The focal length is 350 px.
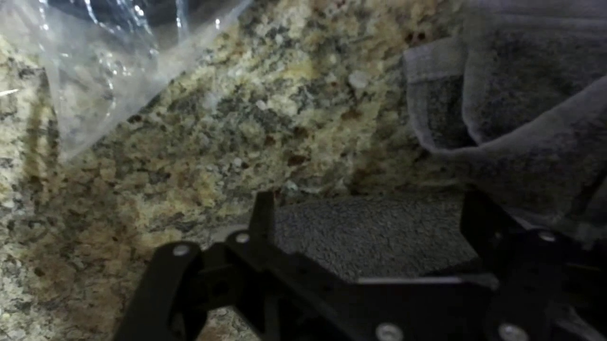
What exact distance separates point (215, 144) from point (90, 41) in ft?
0.248

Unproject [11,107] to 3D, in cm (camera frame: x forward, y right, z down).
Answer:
(18.1, -15.4, -3.3)

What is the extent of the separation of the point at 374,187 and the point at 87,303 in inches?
7.95

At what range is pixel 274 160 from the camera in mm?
192

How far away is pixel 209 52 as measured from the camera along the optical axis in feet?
0.561

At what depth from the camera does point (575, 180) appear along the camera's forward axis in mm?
150

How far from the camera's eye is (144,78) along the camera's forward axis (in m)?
0.175

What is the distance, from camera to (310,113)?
0.598ft

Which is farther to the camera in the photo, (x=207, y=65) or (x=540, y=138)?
(x=207, y=65)

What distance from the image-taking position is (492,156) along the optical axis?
0.508ft

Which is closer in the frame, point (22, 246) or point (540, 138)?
point (540, 138)

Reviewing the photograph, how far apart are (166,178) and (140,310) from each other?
12.4 centimetres

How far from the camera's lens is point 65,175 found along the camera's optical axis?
0.196 m

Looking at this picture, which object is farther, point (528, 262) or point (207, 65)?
point (207, 65)

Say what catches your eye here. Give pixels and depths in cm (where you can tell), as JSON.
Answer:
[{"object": "counter", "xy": [266, 119], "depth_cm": 18.3}, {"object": "clear bag", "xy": [113, 80]}, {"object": "grey towel", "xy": [364, 237], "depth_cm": 18.4}, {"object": "grey cloth", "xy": [536, 80], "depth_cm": 15.9}]

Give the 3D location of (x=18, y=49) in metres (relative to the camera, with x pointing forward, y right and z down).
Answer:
(0.171, -0.141, -0.060)

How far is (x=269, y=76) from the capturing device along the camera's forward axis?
0.575ft
